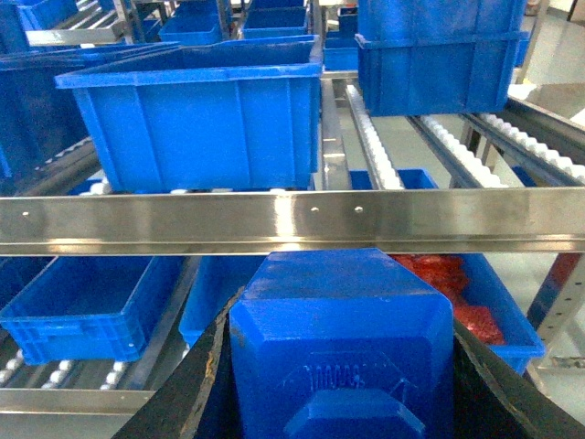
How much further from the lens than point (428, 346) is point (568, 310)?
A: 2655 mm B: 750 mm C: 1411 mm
B
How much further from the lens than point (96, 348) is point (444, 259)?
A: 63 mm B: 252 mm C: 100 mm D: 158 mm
D
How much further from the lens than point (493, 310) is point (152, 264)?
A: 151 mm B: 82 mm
A
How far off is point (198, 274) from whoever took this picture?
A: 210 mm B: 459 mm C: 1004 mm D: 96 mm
C
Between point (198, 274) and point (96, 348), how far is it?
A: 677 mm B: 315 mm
B
